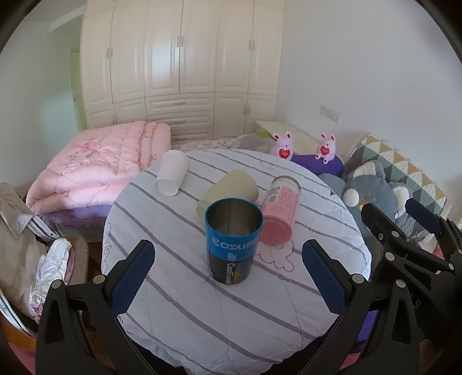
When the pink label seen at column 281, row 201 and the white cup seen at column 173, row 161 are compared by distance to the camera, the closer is the pink label.
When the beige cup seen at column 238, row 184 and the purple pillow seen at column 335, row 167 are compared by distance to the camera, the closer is the beige cup.
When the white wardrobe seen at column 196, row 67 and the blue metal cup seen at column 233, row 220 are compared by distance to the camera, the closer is the blue metal cup.
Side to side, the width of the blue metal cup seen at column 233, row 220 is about 6 cm.
